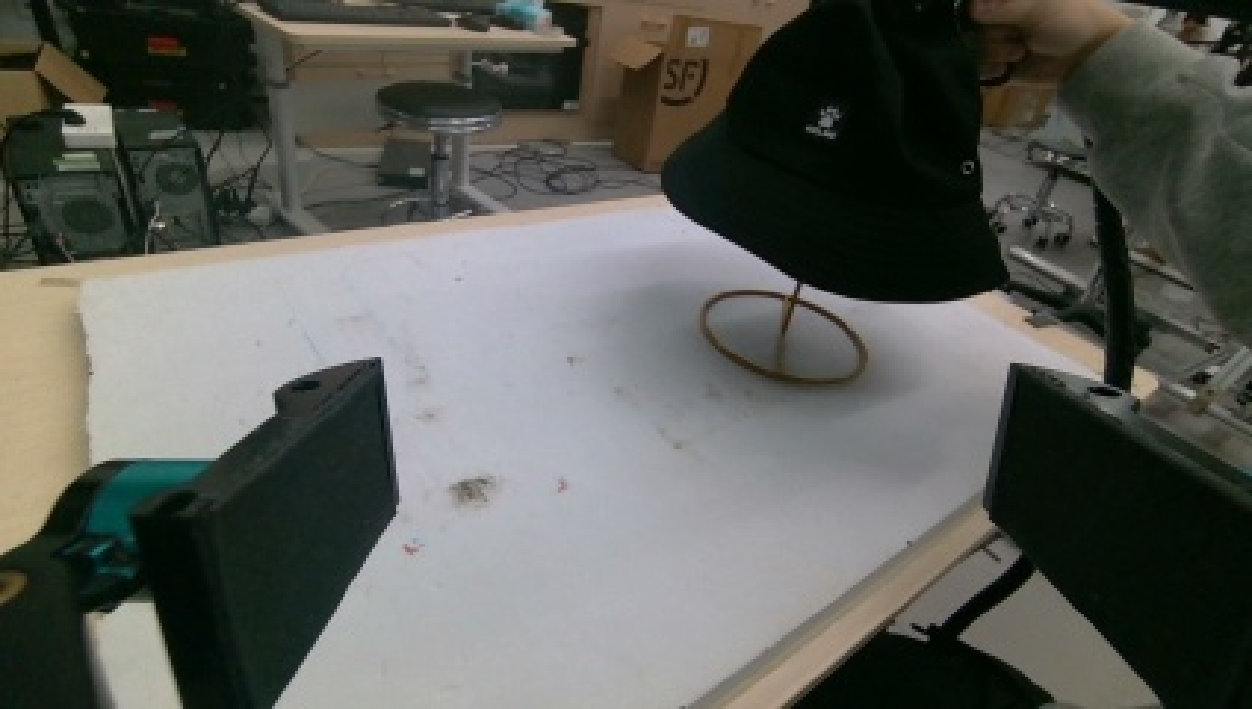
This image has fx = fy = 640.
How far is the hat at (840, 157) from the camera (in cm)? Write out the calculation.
Physical size ≈ 21.9 cm
Endpoints: (662, 183), (978, 137)
Size in the image = √((978 - 662)² + (183 - 137)²) = 319 px
Distance = focal length · physical size / size in the image = 640 · 21.9 / 319 = 43.9 cm
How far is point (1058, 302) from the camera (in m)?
2.444
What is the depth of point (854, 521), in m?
0.418
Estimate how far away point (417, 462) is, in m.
0.398
